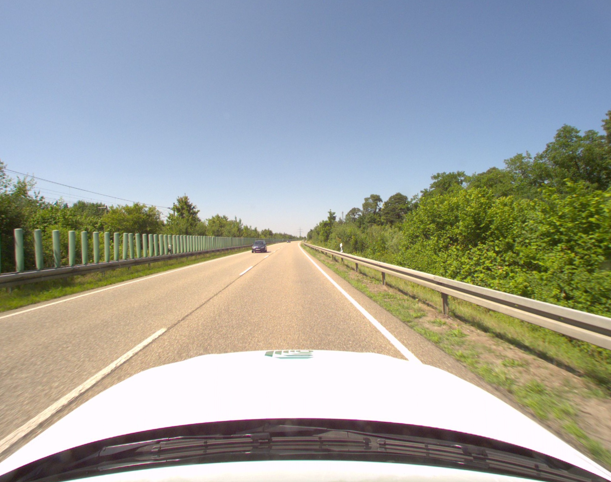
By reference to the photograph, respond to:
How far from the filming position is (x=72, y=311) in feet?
20.6

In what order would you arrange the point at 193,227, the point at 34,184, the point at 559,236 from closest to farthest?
the point at 559,236
the point at 34,184
the point at 193,227

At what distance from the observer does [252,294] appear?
8.33 m

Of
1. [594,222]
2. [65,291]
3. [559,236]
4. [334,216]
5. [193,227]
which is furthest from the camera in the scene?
[334,216]

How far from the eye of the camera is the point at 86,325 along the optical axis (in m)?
5.19

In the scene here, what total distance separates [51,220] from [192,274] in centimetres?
1318

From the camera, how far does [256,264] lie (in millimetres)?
18493

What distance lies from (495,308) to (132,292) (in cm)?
907

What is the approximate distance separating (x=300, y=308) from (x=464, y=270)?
6.34 meters

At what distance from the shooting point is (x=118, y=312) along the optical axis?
6145 mm

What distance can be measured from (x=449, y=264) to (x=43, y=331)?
11753mm

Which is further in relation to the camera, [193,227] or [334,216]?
[334,216]

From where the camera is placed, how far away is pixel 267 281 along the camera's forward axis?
35.8ft

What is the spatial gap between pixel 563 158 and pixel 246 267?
34.1m

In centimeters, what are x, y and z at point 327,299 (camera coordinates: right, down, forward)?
(50, 146, 755)

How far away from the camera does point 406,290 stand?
9.50m

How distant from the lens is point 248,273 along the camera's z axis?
45.0 ft

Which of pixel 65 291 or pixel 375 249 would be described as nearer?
pixel 65 291

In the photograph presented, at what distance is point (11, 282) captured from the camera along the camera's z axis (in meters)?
7.28

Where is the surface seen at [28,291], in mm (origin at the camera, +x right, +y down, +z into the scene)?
(-7894, 1430, 7962)

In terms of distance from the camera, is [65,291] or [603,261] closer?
[603,261]

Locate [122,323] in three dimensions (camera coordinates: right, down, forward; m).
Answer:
(-3.50, 1.54, 5.46)

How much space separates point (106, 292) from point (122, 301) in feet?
6.23
